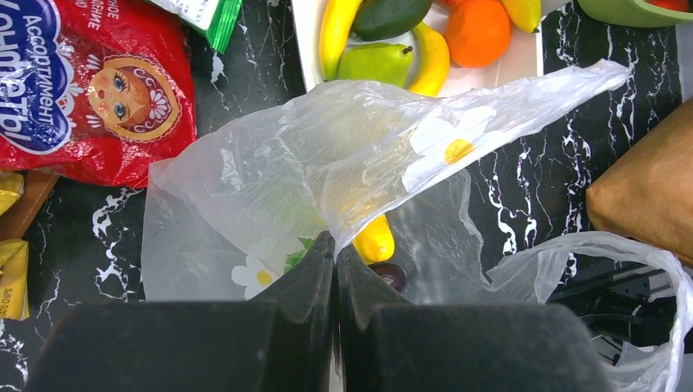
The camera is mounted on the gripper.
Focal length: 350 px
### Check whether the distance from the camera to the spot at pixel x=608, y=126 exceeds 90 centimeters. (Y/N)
N.

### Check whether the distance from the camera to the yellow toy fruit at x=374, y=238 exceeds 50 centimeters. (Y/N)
N.

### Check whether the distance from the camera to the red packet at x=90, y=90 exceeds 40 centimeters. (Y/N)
N.

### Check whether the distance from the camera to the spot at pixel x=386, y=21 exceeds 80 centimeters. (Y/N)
N.

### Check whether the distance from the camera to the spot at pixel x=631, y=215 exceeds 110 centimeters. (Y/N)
N.

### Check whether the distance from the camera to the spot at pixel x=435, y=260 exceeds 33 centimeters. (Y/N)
Y.

